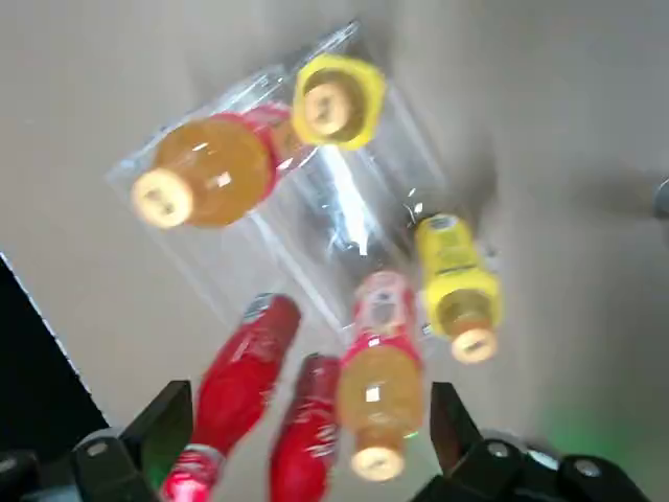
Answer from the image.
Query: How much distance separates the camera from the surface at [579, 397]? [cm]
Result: 55.7 cm
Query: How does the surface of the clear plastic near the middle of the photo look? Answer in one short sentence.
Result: It looks shiny, with bright streaks of reflected light.
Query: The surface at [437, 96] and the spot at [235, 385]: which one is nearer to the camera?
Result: the spot at [235, 385]
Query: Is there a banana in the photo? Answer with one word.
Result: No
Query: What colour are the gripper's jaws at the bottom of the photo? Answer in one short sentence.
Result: The gripper's jaws are black.
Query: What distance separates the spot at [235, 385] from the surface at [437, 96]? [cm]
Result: 34.9 cm
